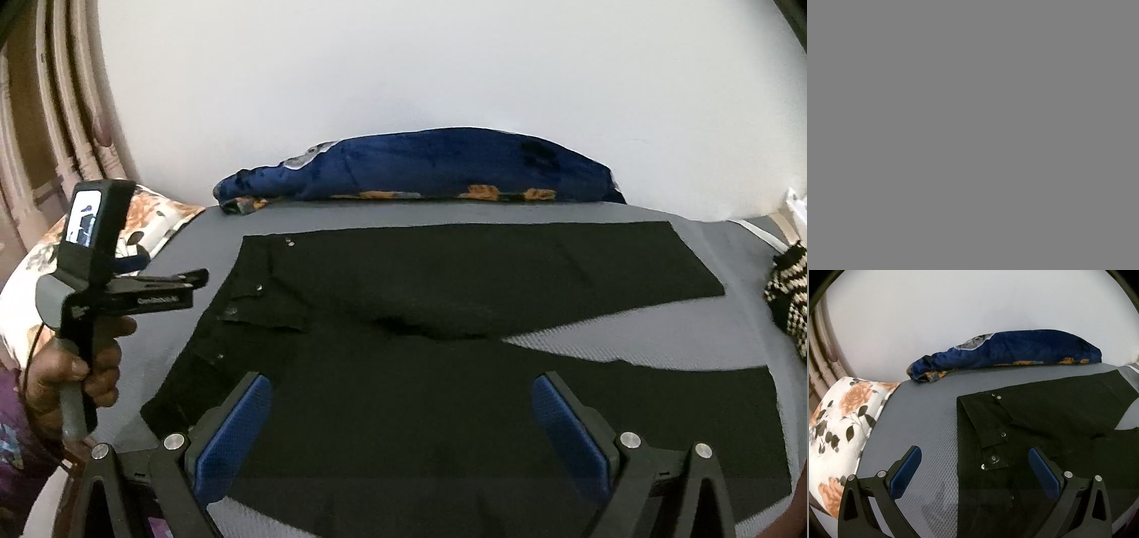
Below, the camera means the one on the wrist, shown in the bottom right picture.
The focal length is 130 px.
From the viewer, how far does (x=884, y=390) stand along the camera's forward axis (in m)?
0.416

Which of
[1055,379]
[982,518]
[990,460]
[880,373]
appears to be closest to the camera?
[982,518]

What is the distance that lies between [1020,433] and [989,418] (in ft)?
0.225

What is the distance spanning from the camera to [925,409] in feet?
1.124

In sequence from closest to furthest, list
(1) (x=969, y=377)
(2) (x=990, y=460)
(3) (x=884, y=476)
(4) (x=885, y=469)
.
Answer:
(3) (x=884, y=476)
(2) (x=990, y=460)
(4) (x=885, y=469)
(1) (x=969, y=377)

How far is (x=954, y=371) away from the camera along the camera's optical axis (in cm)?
44.7

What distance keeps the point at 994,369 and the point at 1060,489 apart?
1.306ft

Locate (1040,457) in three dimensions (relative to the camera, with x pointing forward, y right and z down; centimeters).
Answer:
(8.6, 5.3, 3.8)

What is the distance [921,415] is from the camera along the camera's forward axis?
1.088 ft

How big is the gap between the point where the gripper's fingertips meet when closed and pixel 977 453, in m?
0.094

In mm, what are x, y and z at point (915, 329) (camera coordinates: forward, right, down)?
(392, -232, -319)

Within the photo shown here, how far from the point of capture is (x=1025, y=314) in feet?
1.091

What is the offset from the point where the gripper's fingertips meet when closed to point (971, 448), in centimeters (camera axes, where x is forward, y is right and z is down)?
(9.3, -0.4, 3.7)

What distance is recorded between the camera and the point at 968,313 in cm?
35.5

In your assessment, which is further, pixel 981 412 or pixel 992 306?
pixel 992 306

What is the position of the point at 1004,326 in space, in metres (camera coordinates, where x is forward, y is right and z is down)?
(0.382, 0.110, -0.299)

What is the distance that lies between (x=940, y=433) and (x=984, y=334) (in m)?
0.333

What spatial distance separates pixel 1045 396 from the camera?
0.881ft

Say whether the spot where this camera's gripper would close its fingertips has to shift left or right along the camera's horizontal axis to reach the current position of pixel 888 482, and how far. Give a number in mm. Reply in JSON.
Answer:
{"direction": "left", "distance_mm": 54}

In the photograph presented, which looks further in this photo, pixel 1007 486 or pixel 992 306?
pixel 992 306

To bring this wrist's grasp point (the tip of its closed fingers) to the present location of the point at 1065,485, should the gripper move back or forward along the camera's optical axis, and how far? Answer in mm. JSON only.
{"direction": "back", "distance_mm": 76}

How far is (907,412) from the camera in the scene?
13.86 inches

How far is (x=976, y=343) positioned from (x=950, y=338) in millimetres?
134

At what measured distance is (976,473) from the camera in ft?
0.628

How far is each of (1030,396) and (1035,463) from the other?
21.6 centimetres

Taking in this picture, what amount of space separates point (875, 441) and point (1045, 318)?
718 millimetres

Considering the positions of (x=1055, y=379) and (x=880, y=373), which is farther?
(x=880, y=373)
